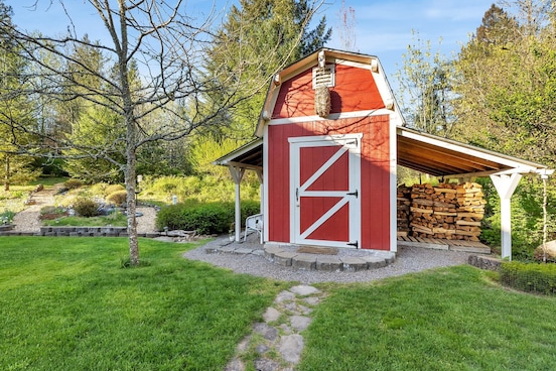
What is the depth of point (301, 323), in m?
2.912
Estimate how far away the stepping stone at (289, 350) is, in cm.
249.0
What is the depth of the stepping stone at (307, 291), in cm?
373.2
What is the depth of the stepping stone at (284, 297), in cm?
354.5
